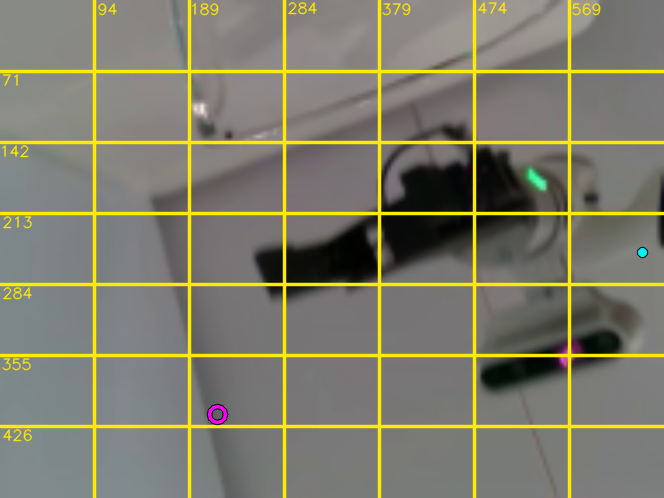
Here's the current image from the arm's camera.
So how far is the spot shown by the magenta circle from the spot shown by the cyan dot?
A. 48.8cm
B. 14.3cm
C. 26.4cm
A.
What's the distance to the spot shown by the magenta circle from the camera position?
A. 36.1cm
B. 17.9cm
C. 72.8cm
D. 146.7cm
C.
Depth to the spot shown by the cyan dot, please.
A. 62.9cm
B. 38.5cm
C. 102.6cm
A.
